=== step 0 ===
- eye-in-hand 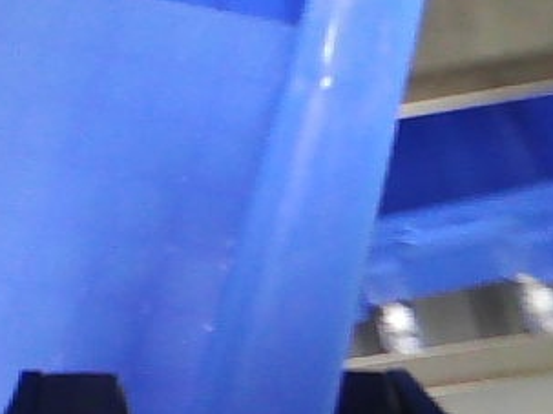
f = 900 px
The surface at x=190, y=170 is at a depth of 28.6 cm.
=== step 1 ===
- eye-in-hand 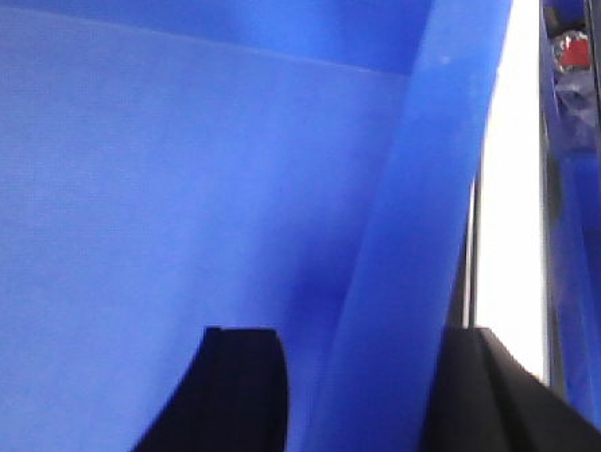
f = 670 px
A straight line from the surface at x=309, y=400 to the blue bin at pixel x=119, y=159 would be 13.6 cm long.
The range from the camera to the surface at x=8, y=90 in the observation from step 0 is 29.5 cm.
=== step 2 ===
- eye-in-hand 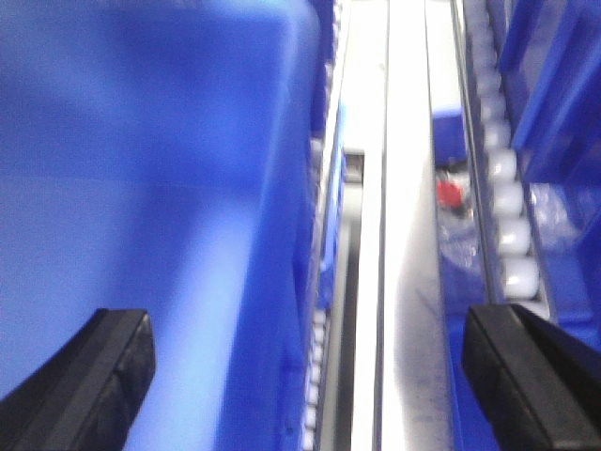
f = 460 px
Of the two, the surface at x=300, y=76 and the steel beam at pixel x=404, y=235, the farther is the steel beam at pixel x=404, y=235.
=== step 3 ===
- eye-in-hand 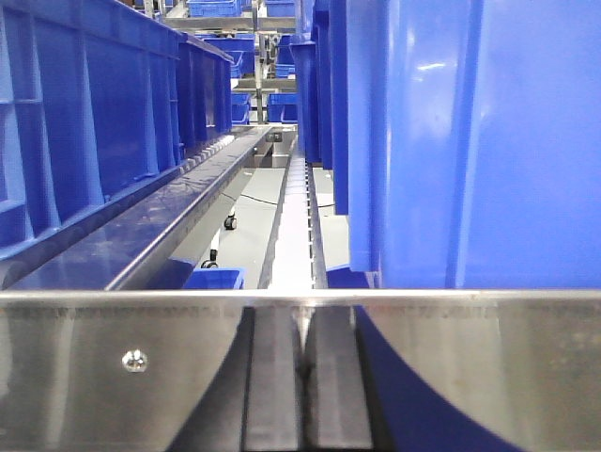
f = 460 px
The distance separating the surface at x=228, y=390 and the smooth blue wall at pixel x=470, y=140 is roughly 14.3 cm.
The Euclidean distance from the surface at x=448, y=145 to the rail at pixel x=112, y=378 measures 16.4 cm.
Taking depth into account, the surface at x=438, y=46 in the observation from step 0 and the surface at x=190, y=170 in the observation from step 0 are 21.3 cm apart.
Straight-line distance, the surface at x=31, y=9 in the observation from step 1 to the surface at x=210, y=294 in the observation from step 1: 18.0 cm.
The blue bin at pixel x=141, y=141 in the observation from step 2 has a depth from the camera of 30.8 cm.
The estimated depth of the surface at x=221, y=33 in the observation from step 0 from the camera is 30.6 cm.
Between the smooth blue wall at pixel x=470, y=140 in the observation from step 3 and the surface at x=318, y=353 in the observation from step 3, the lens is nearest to the surface at x=318, y=353 in the observation from step 3.
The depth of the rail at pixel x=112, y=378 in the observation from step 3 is 19.2 cm.
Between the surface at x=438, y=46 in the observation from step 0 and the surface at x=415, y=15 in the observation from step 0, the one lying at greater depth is the surface at x=438, y=46 in the observation from step 0.
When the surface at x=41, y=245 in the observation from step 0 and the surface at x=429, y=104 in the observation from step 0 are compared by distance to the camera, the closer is the surface at x=41, y=245 in the observation from step 0.
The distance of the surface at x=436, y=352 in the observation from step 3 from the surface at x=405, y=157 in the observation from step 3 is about 8.3 cm.
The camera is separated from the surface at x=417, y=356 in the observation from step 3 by 19.7 cm.
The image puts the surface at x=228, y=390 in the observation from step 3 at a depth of 8.0 cm.
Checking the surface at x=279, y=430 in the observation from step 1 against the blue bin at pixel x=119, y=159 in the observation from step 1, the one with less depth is the surface at x=279, y=430 in the observation from step 1.
